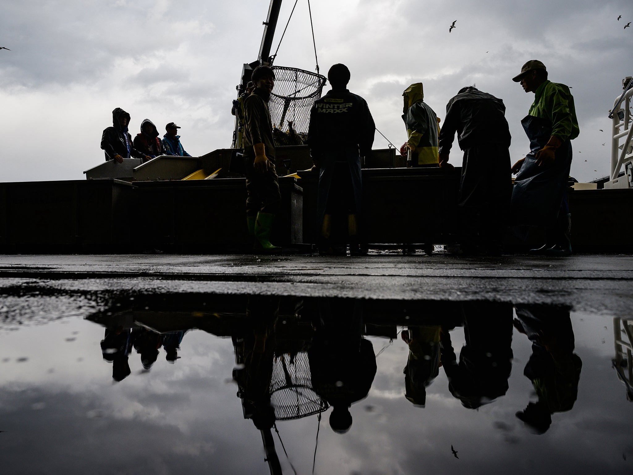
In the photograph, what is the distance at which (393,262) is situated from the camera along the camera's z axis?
2.46 metres

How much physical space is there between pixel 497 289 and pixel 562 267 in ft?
3.60

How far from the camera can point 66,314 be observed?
0.72 meters

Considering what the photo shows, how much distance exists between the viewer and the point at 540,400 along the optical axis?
1.00 feet

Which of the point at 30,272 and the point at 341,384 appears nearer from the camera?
the point at 341,384

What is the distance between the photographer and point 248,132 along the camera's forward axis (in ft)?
13.4

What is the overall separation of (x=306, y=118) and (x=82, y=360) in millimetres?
8233

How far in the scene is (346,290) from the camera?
1.00 m

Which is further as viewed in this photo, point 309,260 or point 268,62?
point 268,62

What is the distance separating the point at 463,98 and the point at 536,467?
4.11m

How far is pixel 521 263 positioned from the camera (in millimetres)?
2205

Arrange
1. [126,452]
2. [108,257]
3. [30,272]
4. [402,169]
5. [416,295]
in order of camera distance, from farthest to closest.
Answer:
[402,169] > [108,257] > [30,272] > [416,295] > [126,452]

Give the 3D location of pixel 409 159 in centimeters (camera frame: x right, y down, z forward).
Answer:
(117, -98, 550)

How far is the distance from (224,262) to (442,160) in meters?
2.85

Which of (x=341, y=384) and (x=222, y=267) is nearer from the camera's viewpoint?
(x=341, y=384)

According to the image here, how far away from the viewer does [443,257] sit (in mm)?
3424

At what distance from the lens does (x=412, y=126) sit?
5.08 meters

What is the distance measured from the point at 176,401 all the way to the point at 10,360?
0.74ft

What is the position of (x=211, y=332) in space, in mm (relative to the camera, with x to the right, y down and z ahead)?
(-134, 121, 556)

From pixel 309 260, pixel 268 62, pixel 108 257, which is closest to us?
pixel 309 260

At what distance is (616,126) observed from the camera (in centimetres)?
1195

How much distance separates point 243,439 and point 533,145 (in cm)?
421

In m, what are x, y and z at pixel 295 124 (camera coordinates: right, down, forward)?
(-0.40, -2.13, 8.24)
